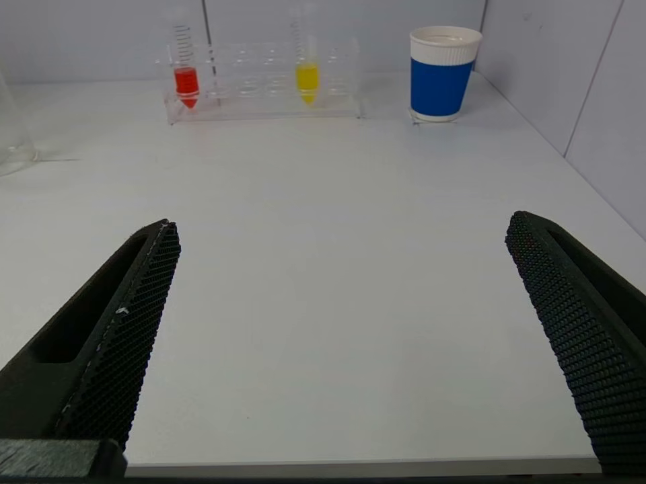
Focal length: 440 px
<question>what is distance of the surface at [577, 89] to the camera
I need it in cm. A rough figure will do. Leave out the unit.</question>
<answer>43</answer>
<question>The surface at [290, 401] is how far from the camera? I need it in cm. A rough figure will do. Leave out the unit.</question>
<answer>24</answer>
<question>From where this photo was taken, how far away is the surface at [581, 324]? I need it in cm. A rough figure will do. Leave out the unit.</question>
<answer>9</answer>
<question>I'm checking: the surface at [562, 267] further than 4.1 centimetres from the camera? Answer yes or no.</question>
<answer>yes</answer>
